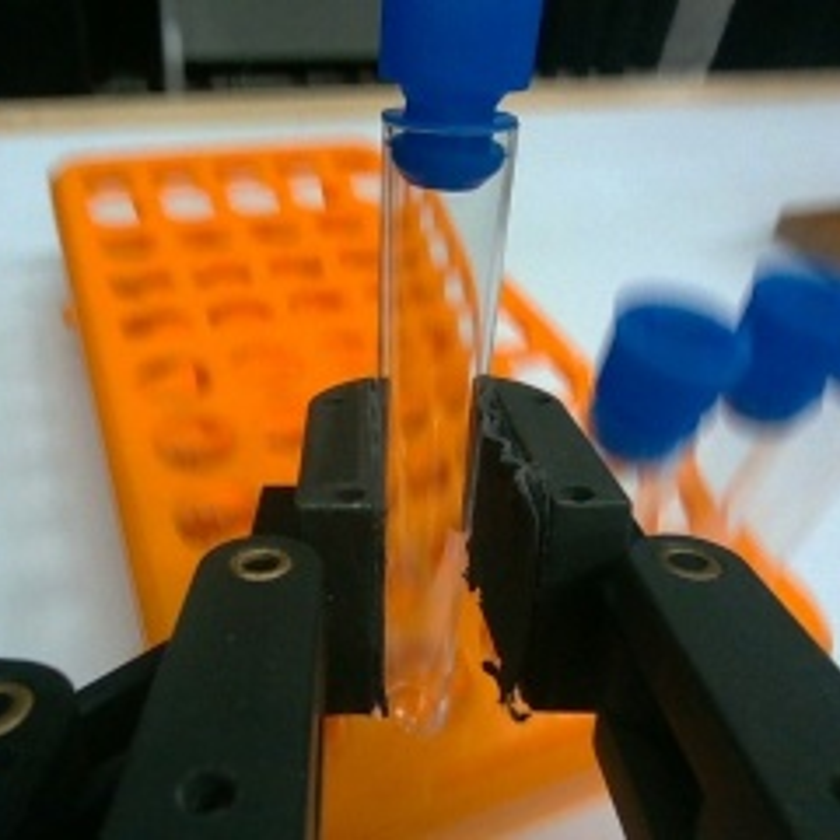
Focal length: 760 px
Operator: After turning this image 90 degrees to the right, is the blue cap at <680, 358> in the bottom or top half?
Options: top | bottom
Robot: bottom
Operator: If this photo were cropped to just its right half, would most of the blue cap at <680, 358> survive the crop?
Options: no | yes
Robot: yes
